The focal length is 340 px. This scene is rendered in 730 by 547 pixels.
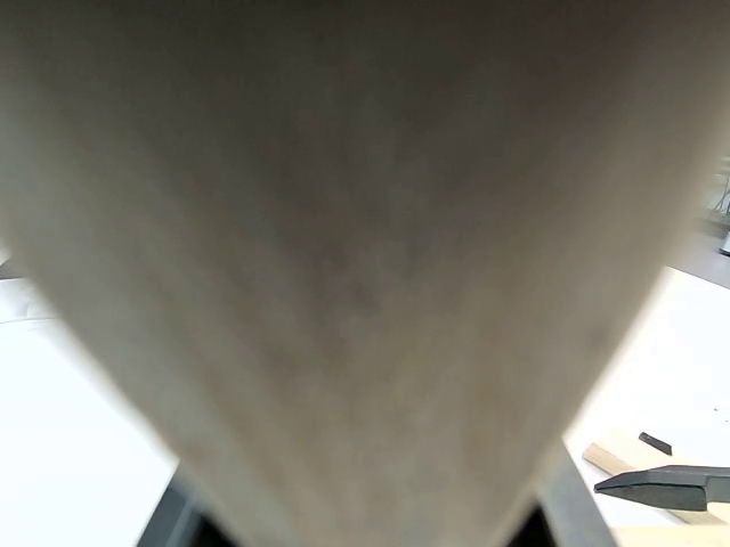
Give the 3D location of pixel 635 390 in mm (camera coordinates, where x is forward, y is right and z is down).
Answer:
(347, 264, 93)

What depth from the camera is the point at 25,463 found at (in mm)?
240

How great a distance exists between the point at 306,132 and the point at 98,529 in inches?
11.13

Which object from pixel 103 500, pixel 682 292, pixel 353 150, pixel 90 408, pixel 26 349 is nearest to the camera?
pixel 353 150

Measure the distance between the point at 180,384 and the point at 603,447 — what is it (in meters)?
0.323

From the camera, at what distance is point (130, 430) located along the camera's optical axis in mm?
272

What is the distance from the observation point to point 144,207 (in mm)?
42

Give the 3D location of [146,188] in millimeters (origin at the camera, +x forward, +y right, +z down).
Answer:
(41, -27, -13)

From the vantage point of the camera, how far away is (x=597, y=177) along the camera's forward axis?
43mm

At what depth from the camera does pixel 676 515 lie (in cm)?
23.6

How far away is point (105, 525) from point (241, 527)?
9.39 inches

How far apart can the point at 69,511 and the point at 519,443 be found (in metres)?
0.293

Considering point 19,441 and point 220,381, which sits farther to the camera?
point 19,441

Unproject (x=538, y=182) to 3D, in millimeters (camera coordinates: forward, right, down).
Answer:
(43, 21, -14)

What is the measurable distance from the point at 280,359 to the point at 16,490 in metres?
0.307

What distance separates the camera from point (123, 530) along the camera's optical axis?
210 mm

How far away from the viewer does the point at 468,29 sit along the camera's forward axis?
0.124 feet

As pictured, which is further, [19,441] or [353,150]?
[19,441]

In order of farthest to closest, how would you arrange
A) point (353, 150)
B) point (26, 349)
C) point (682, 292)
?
1. point (682, 292)
2. point (26, 349)
3. point (353, 150)

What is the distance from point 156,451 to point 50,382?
5.64 inches

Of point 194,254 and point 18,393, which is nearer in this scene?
point 194,254

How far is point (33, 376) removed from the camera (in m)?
0.312

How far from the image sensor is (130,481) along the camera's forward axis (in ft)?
0.778
